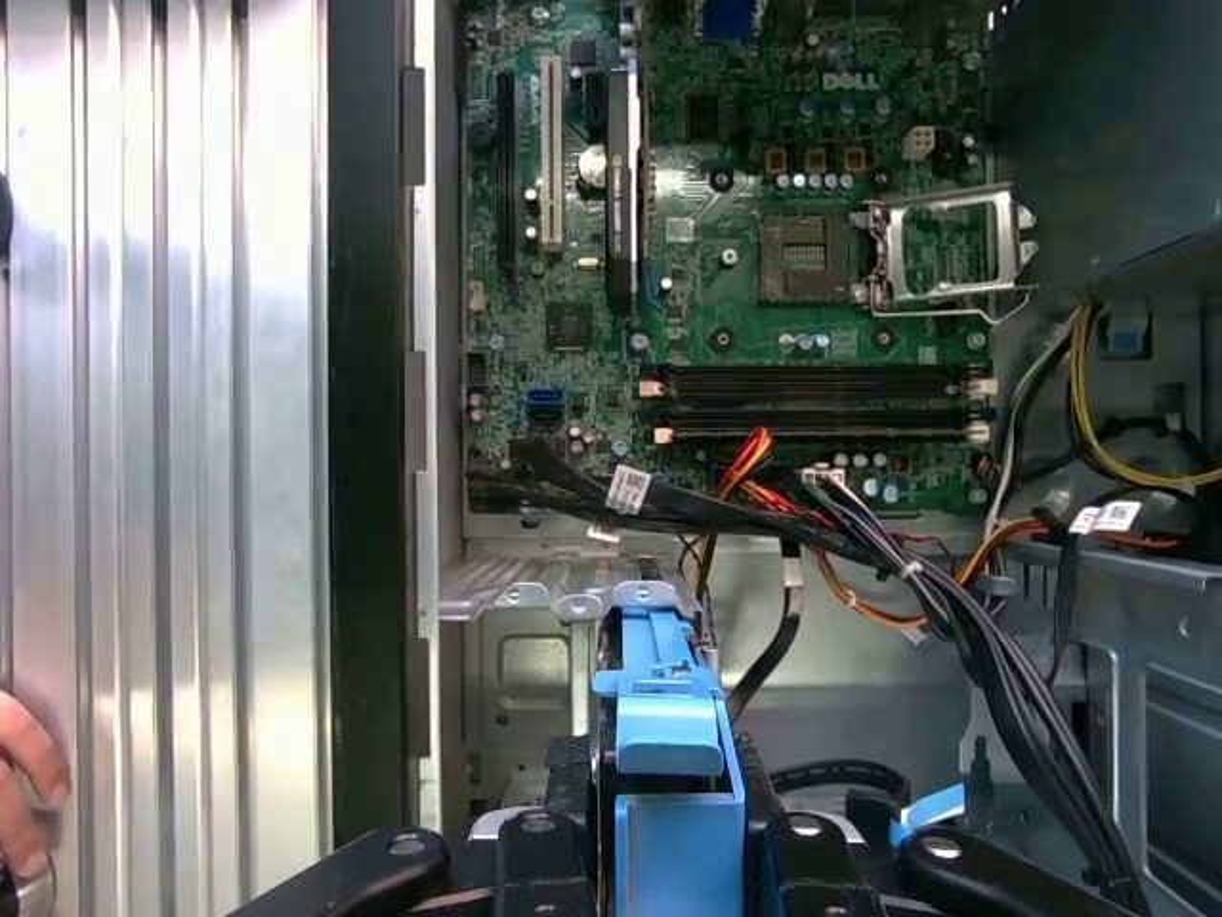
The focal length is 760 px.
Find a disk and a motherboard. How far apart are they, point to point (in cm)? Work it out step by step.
Disk: pixel (665, 705), depth ≈ 13.0 cm
Motherboard: pixel (764, 285), depth ≈ 35.1 cm
Offset in the image plane ≈ 14.0 cm
Depth offset = 35.1 − 13.0 = 22.1 cm
Straight-line distance = √(offset in the image plane² + depth offset²) = √(14.0² + 22.1²) = 26.2 cm
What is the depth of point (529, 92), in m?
0.351
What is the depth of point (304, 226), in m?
0.369
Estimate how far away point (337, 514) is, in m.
0.195
